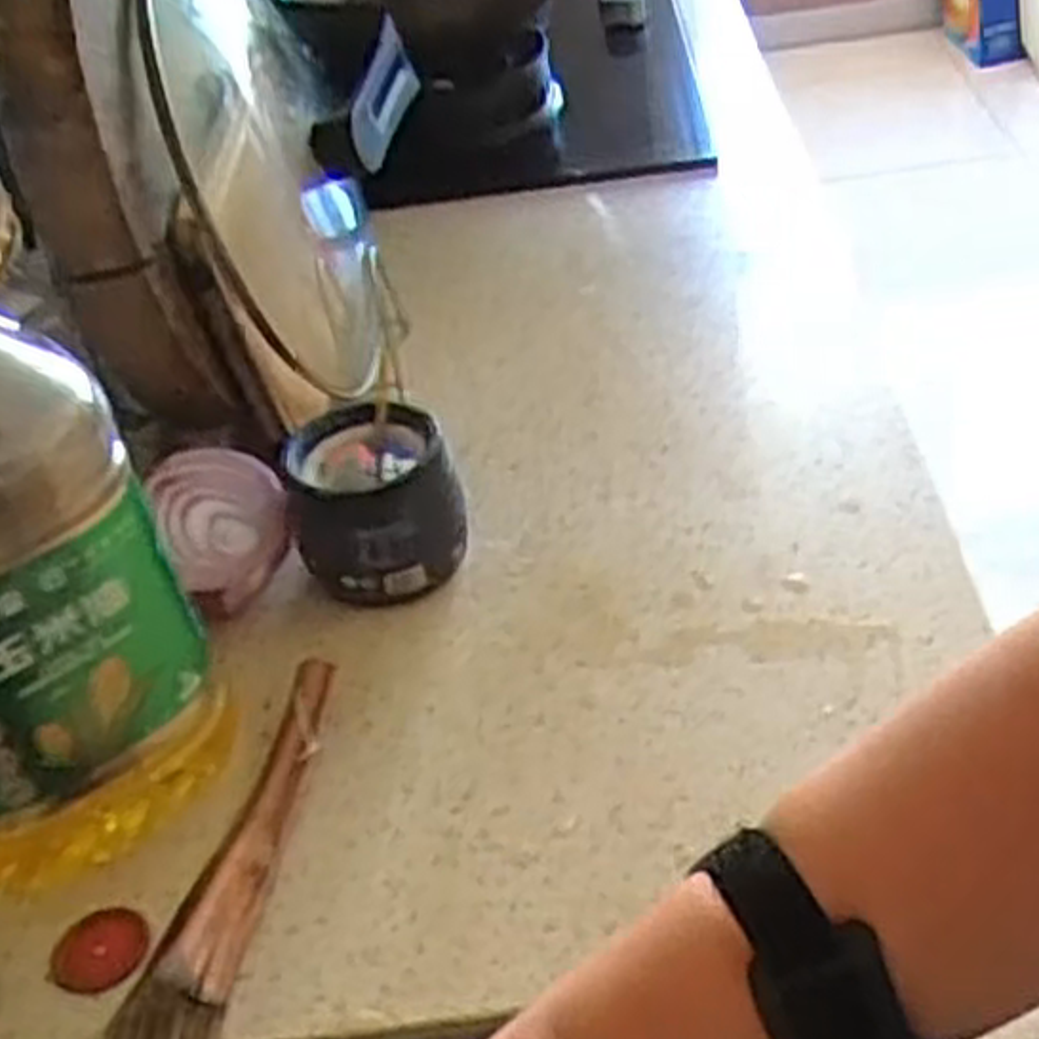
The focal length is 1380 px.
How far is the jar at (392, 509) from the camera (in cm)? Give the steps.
Edges: (375, 402), (375, 607)
Physical span: about 12.7 cm
Span in pixels = 607 - 402 = 205 px
Depth = focal length * physical span / span in pixels = 1380 * 12.7 / 205 = 85.5 cm
